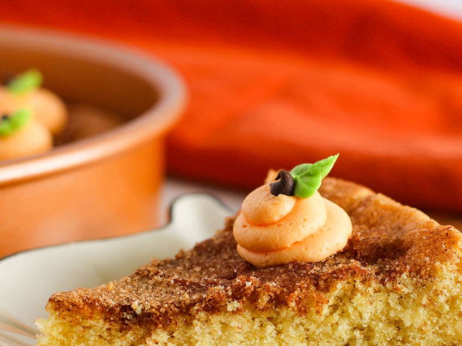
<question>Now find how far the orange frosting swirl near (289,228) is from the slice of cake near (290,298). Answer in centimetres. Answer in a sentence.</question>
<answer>As the crow flies, the slice of cake near (290,298) to the orange frosting swirl near (289,228) is 2.2 centimetres.</answer>
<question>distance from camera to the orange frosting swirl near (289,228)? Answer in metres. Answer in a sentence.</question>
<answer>The distance between the lens and the orange frosting swirl near (289,228) is 0.325 metres.</answer>
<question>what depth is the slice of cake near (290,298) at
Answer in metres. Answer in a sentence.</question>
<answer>The distance between the lens and the slice of cake near (290,298) is 0.310 metres.</answer>
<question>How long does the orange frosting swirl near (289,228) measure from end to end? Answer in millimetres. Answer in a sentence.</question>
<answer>The overall length of the orange frosting swirl near (289,228) works out to 28 millimetres.</answer>
